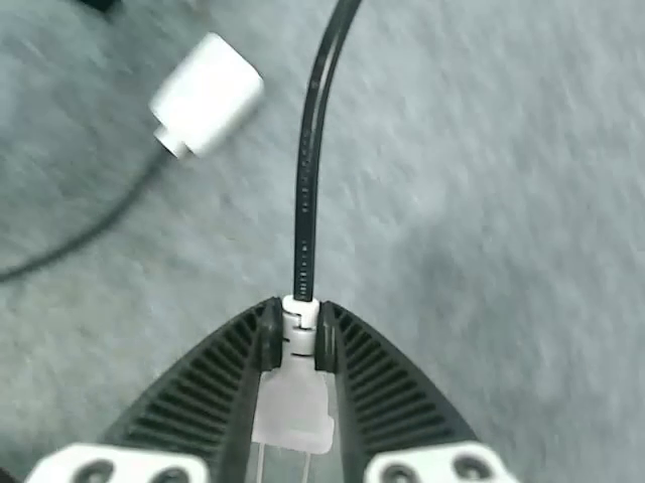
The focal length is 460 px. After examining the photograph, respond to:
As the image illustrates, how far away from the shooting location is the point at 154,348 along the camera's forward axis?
0.242m

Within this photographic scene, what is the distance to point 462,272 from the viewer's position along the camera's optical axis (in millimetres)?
265

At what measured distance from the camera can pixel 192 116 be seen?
22.5 centimetres

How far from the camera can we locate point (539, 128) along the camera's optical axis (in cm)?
27.0

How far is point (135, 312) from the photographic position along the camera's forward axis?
0.240 m

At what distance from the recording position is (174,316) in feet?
0.797

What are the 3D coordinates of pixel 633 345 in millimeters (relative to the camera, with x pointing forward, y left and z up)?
(280, -193, -66)

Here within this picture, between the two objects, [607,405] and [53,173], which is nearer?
[53,173]

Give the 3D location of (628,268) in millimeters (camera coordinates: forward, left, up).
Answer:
(279, -189, -19)

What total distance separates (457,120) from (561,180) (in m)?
0.074

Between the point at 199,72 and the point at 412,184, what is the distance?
0.421 ft

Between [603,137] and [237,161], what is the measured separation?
21.8cm

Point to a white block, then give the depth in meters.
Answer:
(207, 96), 0.225 meters

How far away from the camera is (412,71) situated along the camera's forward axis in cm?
25.9

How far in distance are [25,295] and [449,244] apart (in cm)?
22.7

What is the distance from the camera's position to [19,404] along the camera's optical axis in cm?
23.1

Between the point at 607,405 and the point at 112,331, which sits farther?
the point at 607,405
